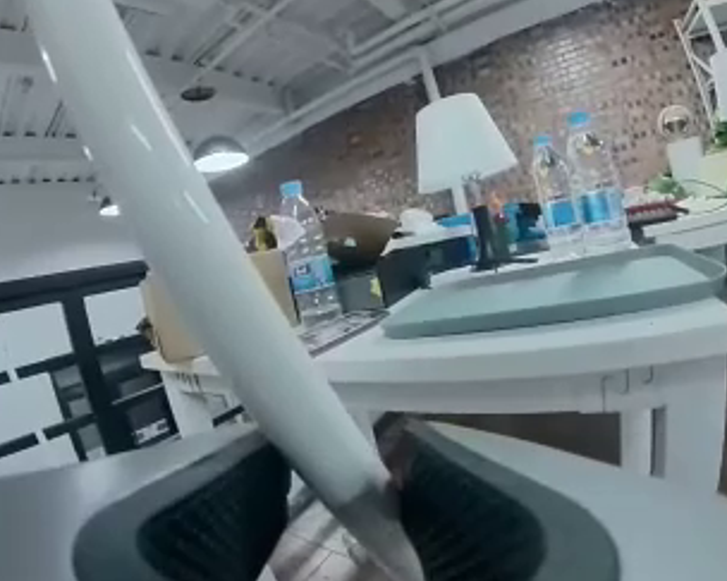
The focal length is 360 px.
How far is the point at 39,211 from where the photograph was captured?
4.053m

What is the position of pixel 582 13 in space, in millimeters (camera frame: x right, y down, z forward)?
(1782, -2149, 2160)

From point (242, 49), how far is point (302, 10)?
746 mm

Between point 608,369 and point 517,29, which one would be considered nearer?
point 608,369

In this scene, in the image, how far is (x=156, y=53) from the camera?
2513mm

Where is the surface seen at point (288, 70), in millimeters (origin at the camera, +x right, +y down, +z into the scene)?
(-799, -2347, 3409)

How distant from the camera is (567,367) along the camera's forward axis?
0.245 meters

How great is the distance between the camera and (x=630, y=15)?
6.476ft

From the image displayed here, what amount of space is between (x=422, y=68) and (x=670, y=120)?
7.703 ft

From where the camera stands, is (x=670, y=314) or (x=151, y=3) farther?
(x=151, y=3)

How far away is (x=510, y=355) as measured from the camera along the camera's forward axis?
265 millimetres

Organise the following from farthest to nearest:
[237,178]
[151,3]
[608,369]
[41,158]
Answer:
[237,178] > [41,158] > [151,3] > [608,369]

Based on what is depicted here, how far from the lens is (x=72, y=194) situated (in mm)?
4437

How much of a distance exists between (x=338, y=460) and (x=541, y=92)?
325.6cm

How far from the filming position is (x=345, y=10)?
8.350 feet

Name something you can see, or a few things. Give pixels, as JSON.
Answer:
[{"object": "white pole", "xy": [159, 175]}]

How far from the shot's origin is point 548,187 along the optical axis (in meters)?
0.548

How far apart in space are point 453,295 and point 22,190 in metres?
6.136
